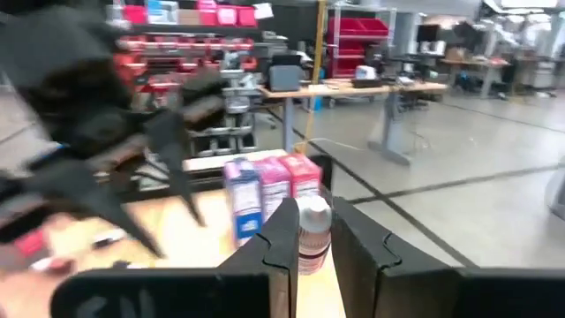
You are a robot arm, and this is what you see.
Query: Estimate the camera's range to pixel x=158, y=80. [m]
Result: 2.031 metres
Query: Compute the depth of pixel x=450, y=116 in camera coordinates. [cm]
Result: 451.0 centimetres
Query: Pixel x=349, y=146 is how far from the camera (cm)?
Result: 333.6 centimetres
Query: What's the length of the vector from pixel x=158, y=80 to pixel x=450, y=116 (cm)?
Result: 433.6 centimetres
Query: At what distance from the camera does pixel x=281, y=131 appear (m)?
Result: 3.710 metres
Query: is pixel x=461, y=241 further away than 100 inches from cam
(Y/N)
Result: N
